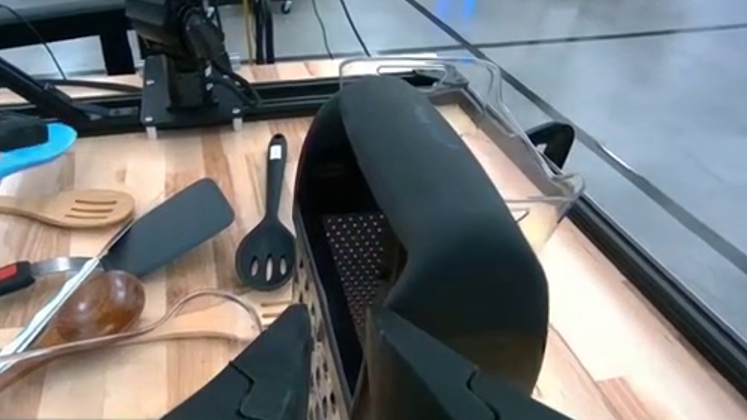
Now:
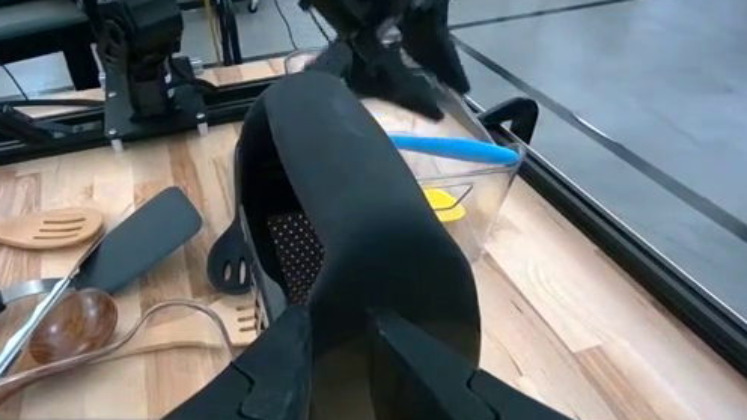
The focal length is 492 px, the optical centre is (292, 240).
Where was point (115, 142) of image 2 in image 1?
[150, 129]
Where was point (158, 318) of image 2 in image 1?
[190, 306]
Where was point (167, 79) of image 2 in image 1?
[207, 72]
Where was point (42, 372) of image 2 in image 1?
[67, 349]
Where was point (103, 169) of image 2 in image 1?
[136, 155]
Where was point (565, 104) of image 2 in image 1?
[590, 132]
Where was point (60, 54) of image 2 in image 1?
[97, 38]
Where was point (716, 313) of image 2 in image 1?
[745, 357]
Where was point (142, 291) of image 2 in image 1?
[168, 278]
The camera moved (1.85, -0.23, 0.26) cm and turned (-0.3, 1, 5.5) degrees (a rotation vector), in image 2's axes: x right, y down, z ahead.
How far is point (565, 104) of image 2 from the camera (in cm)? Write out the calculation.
Match in image 1: (590, 132)
Lens distortion: small
With the camera's turn undone = (590, 132) rotated by (0.3, -1, -5.5) degrees = (567, 103)
Parallax in x = 567 - 565 = 2 px, too small to triangulate
Depth ≈ 234.8 cm
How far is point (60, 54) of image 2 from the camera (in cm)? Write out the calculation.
Match in image 1: (97, 38)
Lens distortion: small
With the camera's turn undone = (97, 38) rotated by (0.3, -1, -5.5) degrees = (68, 54)
Parallax in x = 68 - 60 = 8 px, too small to triangulate
Depth ≈ 84.3 cm
